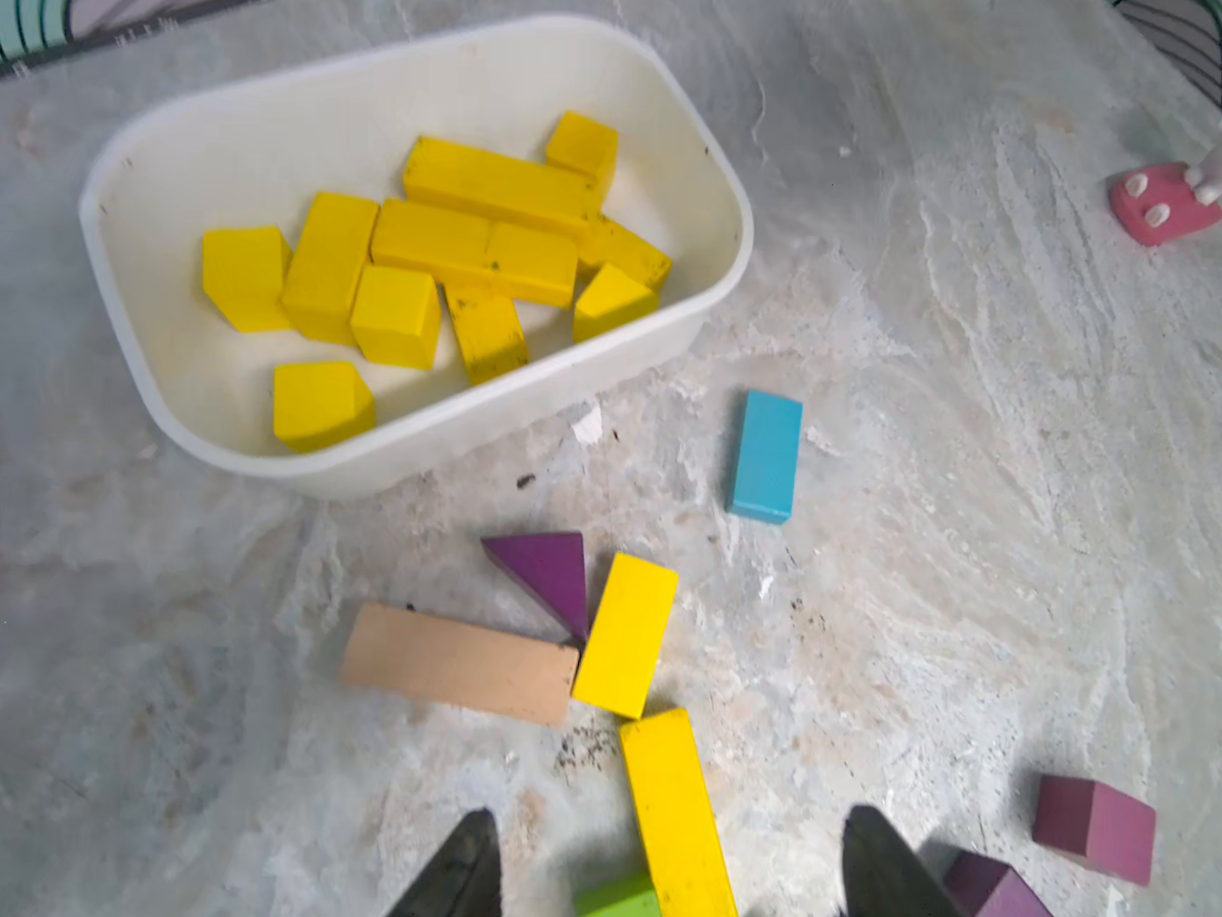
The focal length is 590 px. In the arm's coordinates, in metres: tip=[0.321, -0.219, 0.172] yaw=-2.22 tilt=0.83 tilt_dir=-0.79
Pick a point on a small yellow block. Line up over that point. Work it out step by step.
Small yellow block: at (661, 754)
Where the gripper would land: (612, 765)
Gap right in the image ≈ 0.018 m
Gap up in the image ≈ 0.004 m
Image right, in the arm's axes = (cos(yaw), sin(yaw)) = (cos(-2.22), sin(-2.22)) = (-0.605, -0.797)
Image up, in the arm's axes = (-sin(yaw), cos(yaw)) = (0.797, -0.605)
Move = gap right × image right + gap up × image up = 0.018 × (-0.605, -0.797) + 0.004 × (0.797, -0.605) = (-0.008, -0.017) m
Goal = tip + move = (0.321, -0.219) + (-0.008, -0.017) = (0.313, -0.236) m
Distance to move = √((-0.008)² + (-0.017)²) = 0.019 m
Lined up before moving (within 0.02 m)? 0.019 < 0.02, so yes
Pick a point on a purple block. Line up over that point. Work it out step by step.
Purple block: at (1006, 911)
Where the gripper would land: (612, 765)
Gap right in the image ≈ 0.152 m
Gap up in the image ≈ -0.050 m
Image right, in the arm's axes = (cos(yaw), sin(yaw)) = (cos(-2.22), sin(-2.22)) = (-0.605, -0.797)
Image up, in the arm's axes = (-sin(yaw), cos(yaw)) = (0.797, -0.605)
Move = gap right × image right + gap up × image up = 0.152 × (-0.605, -0.797) + (-0.050) × (0.797, -0.605) = (-0.132, -0.091) m
Goal = tip + move = (0.321, -0.219) + (-0.132, -0.091) = (0.189, -0.310) m
Distance to move = √((-0.132)² + (-0.091)²) = 0.160 m
Lined up before moving (within 0.02 m)? 0.160 ≥ 0.02, so no
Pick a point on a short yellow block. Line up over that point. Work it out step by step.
Short yellow block: at (322, 282)
Where the gripper would land: (612, 765)
Gap right in the image ≈ -0.134 m
Gap up in the image ≈ 0.186 m
Image right, in the arm's axes = (cos(yaw), sin(yaw)) = (cos(-2.22), sin(-2.22)) = (-0.605, -0.797)
Image up, in the arm's axes = (-sin(yaw), cos(yaw)) = (0.797, -0.605)
Move = gap right × image right + gap up × image up = -0.134 × (-0.605, -0.797) + 0.186 × (0.797, -0.605) = (0.229, -0.006) m
Goal = tip + move = (0.321, -0.219) + (0.229, -0.006) = (0.550, -0.225) m
Distance to move = √(0.229² + (-0.006)²) = 0.229 m
Lined up before moving (within 0.02 m)? 0.229 ≥ 0.02, so no
